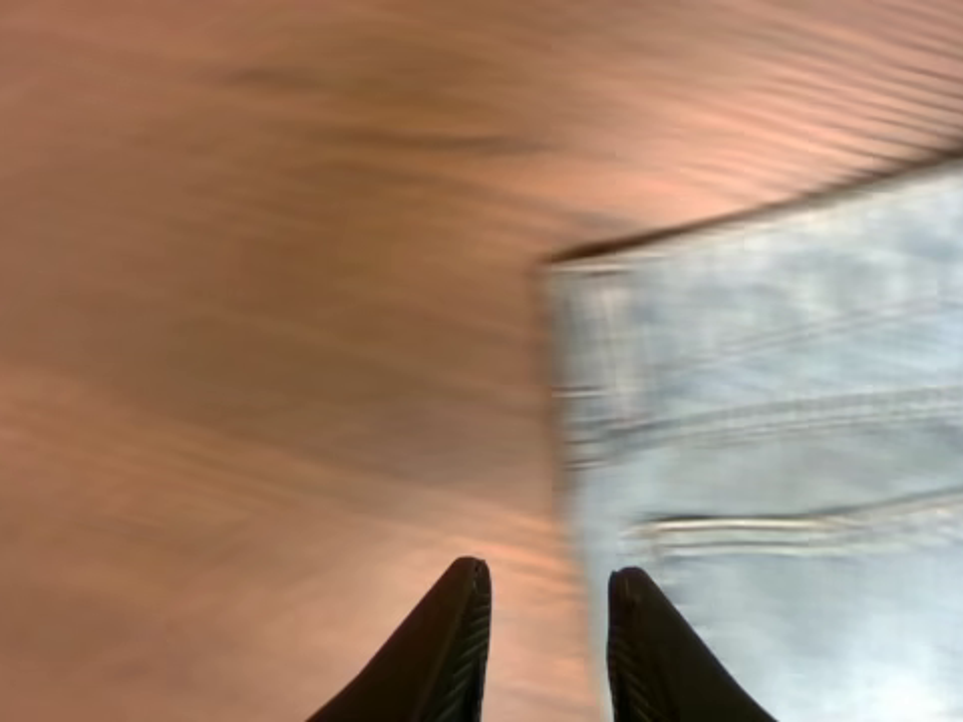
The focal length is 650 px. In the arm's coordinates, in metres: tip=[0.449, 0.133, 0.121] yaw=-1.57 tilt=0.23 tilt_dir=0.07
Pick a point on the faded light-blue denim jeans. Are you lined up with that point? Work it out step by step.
Faded light-blue denim jeans: at (879, 368)
Going straight down, the gripper lands at: (557, 380)
Offset right in the image ~ 0.107 m
Offset up in the image ~ 0.006 m
Image right, in the arm's axes = (cos(yaw), sin(yaw)) = (cos(-1.57), sin(-1.57)) = (0.001, -1.000)
Image up, in the arm's axes = (-sin(yaw), cos(yaw)) = (1.000, 0.001)
Move = offset right * image right + offset up * image up = 0.107 * (0.001, -1.000) + 0.006 * (1.000, 0.001) = (0.006, -0.107) m
Goal = tip + move = (0.449, 0.133) + (0.006, -0.107) = (0.455, 0.026) m
Distance to move = sqrt(0.006**2 + (-0.107)**2) = 0.107 m
Lined up (within 0.02 m)? 0.107 >= 0.02, so no
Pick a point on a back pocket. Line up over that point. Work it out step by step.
Back pocket: at (875, 612)
Going straight down, the gripper lands at: (557, 380)
Offset right in the image ~ 0.118 m
Offset up in the image ~ -0.087 m
Image right, in the arm's axes = (cos(yaw), sin(yaw)) = (cos(-1.57), sin(-1.57)) = (0.001, -1.000)
Image up, in the arm's axes = (-sin(yaw), cos(yaw)) = (1.000, 0.001)
Move = offset right * image right + offset up * image up = 0.118 * (0.001, -1.000) + (-0.087) * (1.000, 0.001) = (-0.087, -0.118) m
Goal = tip + move = (0.449, 0.133) + (-0.087, -0.118) = (0.362, 0.015) m
Distance to move = sqrt((-0.087)**2 + (-0.118)**2) = 0.147 m
Lined up to begin with (within 0.02 m)? 0.147 >= 0.02, so no
